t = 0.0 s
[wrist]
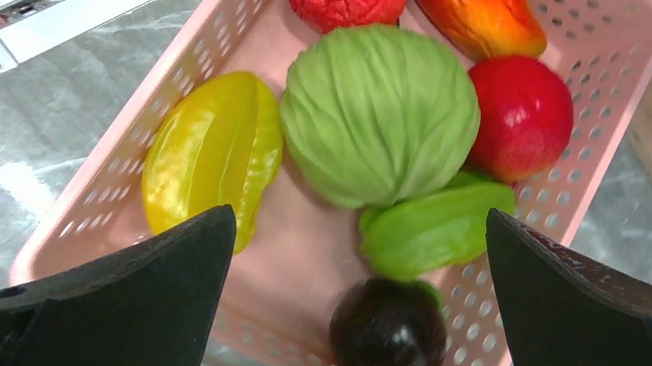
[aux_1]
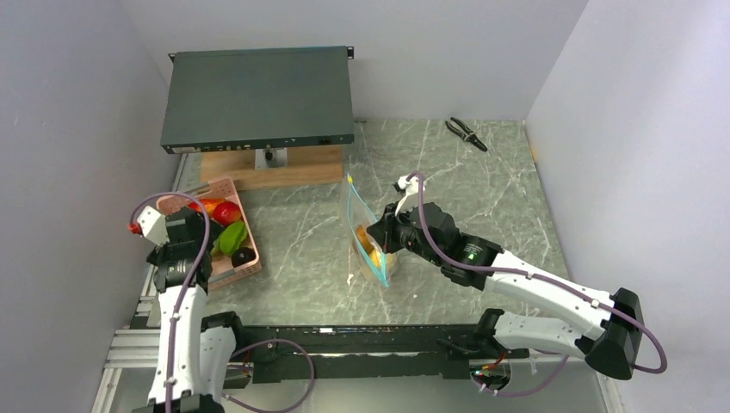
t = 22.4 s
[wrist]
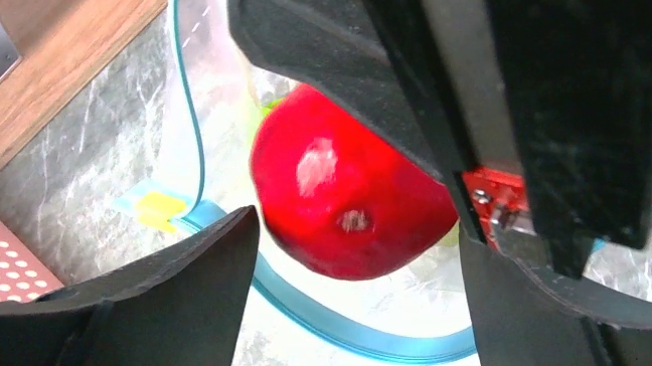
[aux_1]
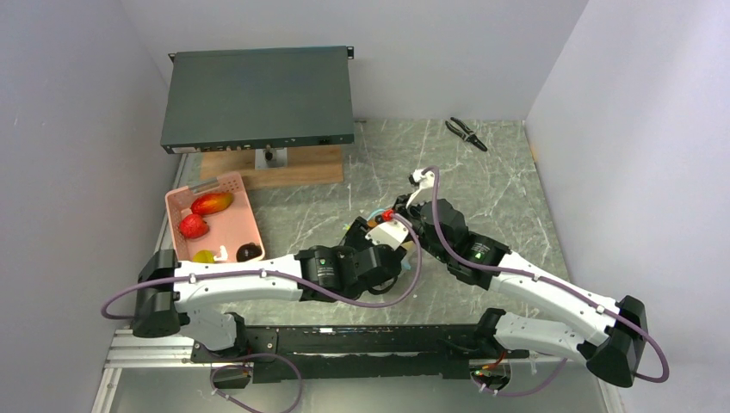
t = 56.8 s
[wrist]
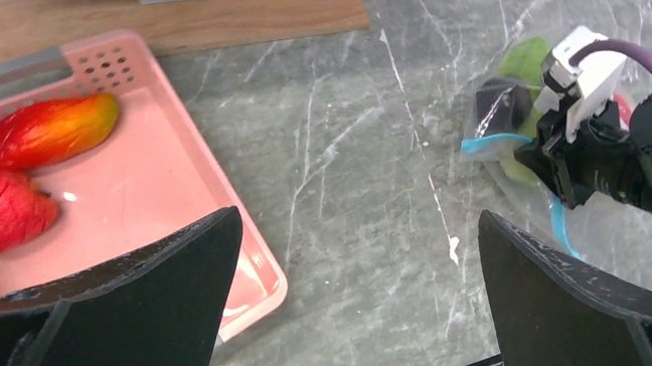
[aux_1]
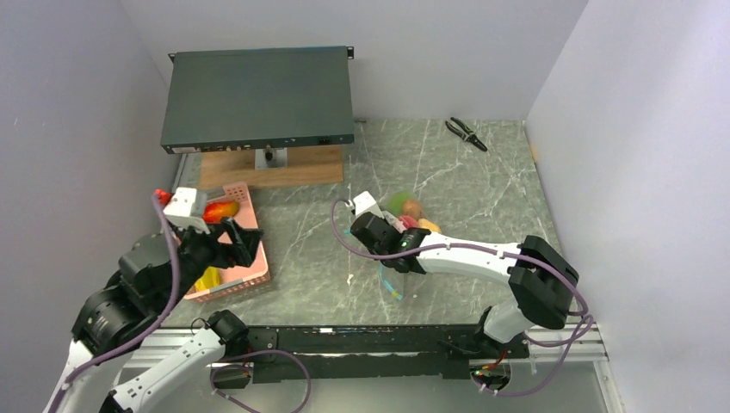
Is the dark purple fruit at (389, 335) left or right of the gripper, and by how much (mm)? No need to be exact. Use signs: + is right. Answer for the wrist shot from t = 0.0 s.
+13

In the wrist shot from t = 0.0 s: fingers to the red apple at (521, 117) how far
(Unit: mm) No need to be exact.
126

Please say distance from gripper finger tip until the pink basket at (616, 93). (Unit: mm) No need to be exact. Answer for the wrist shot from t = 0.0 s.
197

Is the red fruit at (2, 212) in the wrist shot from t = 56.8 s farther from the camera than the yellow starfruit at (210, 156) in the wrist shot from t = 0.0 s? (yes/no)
yes

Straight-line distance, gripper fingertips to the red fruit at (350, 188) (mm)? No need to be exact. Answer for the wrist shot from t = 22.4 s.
26

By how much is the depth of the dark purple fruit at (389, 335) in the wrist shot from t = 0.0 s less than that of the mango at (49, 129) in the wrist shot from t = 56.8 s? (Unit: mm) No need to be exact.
163

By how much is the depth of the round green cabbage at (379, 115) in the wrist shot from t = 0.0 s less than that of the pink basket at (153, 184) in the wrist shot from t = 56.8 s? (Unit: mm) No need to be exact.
252

